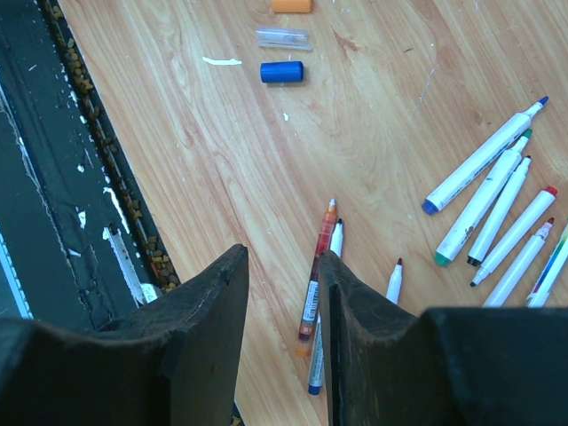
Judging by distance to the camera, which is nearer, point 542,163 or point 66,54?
point 542,163

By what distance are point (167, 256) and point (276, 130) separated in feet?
0.46

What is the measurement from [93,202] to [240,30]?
0.19 m

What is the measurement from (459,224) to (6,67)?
41.1 cm

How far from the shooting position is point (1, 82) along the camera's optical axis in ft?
1.15

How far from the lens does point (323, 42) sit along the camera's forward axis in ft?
0.95

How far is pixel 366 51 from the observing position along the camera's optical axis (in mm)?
284

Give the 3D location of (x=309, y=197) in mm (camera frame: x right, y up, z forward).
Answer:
(20, 12, 293)

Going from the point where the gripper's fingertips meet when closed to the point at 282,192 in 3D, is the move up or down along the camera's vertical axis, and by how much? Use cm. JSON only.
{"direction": "up", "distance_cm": 3.3}

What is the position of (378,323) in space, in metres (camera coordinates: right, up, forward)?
(0.019, -0.022, 0.076)

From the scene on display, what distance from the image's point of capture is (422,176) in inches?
10.81

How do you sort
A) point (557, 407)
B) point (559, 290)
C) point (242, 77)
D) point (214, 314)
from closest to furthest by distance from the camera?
1. point (557, 407)
2. point (214, 314)
3. point (559, 290)
4. point (242, 77)

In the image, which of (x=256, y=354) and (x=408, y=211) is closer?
(x=408, y=211)

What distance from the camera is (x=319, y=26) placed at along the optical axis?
0.957 feet

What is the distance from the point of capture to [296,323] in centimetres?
29.4

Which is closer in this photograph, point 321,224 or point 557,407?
point 557,407

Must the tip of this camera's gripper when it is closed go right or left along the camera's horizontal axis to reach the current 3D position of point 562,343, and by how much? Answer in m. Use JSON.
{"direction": "right", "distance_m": 0.024}

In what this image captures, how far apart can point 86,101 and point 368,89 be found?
0.24 metres

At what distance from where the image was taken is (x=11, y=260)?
1.150 feet

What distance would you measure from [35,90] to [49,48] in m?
0.04

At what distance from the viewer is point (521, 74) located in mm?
261

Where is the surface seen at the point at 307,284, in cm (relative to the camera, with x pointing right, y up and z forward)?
(1.9, -5.5, 29.2)

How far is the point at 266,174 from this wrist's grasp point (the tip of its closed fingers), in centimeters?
15.8

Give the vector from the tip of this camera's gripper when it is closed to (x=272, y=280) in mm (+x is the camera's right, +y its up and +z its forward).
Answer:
(-8, -35, 149)

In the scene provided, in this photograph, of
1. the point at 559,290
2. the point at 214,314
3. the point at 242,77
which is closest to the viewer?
the point at 214,314

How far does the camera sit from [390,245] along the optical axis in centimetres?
27.9

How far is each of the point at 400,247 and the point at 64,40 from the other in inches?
13.43
